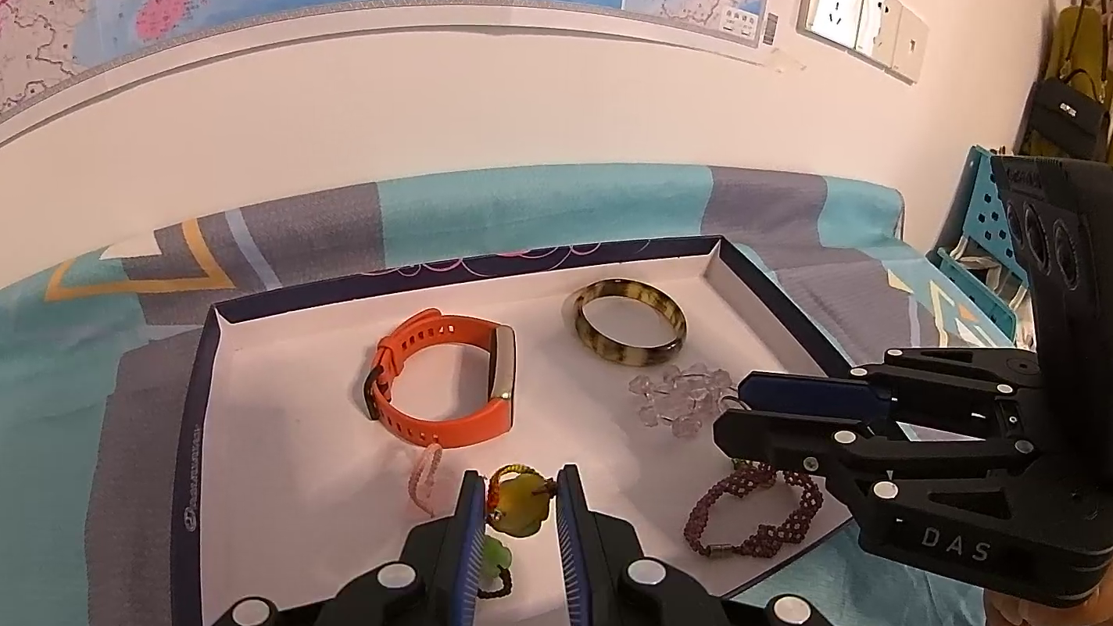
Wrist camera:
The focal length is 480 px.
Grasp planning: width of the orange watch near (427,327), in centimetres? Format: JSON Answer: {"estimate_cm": 5.9}
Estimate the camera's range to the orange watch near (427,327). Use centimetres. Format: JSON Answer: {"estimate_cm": 21.8}
